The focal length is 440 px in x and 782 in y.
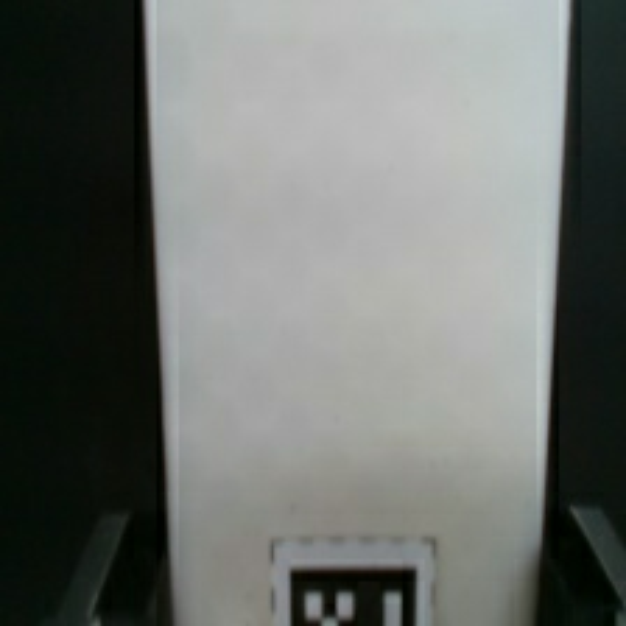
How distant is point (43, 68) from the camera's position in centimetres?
21.1

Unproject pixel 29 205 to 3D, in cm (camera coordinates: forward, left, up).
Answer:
(21.9, 14.3, 2.9)

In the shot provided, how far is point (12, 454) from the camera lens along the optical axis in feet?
0.772

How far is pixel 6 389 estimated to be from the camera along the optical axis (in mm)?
231

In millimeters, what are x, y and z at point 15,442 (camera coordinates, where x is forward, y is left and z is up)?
(235, 160, -40)

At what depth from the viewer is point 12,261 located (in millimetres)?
224

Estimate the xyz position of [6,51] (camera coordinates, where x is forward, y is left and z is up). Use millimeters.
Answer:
(211, 149, 69)

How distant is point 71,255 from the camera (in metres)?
0.222

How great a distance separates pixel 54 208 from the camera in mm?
219

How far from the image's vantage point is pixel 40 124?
214 millimetres

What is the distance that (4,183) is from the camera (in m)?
0.219

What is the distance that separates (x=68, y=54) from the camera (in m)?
0.210
